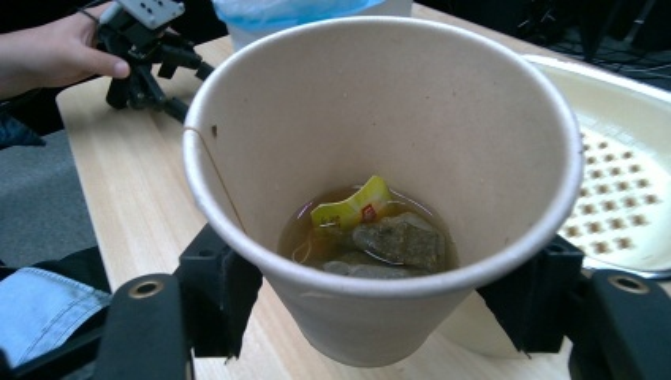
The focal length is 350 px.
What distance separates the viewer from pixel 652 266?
12.8cm

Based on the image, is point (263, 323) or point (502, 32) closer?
point (263, 323)

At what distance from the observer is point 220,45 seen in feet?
1.850

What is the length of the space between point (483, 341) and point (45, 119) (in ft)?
6.025

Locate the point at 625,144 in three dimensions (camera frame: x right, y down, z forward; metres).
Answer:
(0.164, -0.025, 0.192)

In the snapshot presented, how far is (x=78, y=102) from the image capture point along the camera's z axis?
1.547 ft

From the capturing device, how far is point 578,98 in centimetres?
20.8

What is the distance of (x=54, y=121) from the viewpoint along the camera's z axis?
57.29 inches

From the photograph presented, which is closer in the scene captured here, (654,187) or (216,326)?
(216,326)

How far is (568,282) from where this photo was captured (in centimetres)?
6.9

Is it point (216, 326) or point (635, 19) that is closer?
point (216, 326)

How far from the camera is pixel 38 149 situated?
4.947 feet

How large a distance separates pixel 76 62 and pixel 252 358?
13.31 inches

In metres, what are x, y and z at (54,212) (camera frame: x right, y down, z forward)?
(-1.028, 0.085, 1.251)

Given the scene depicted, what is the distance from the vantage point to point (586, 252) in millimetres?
148

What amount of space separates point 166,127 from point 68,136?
0.401 ft

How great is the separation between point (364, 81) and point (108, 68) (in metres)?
0.359
